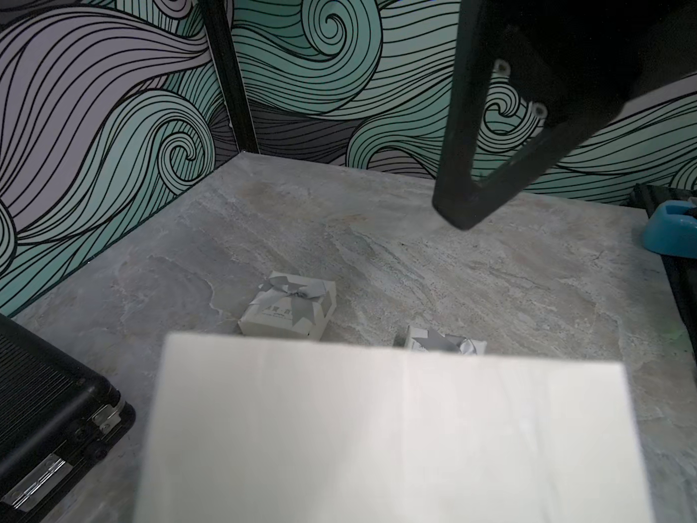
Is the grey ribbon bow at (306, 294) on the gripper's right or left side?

left

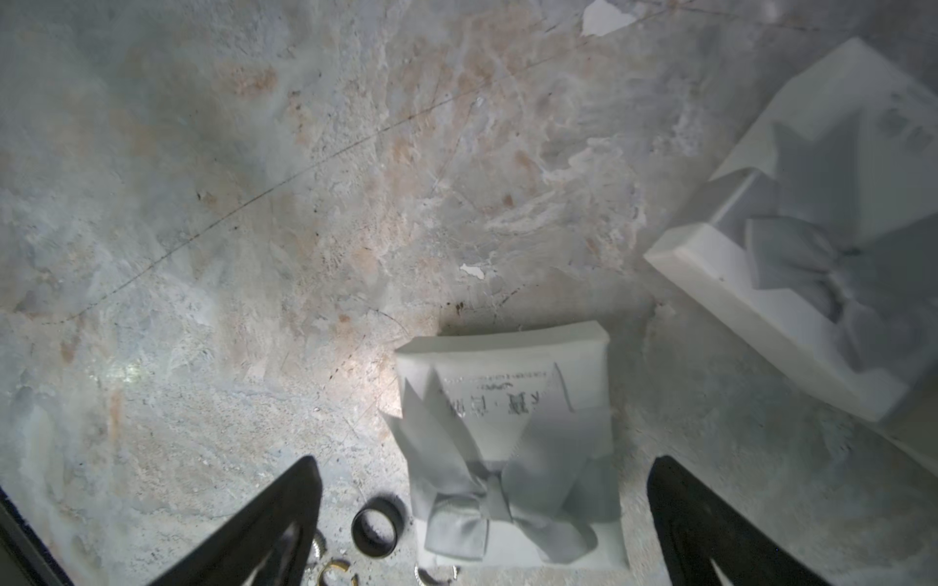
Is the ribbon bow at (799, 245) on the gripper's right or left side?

right

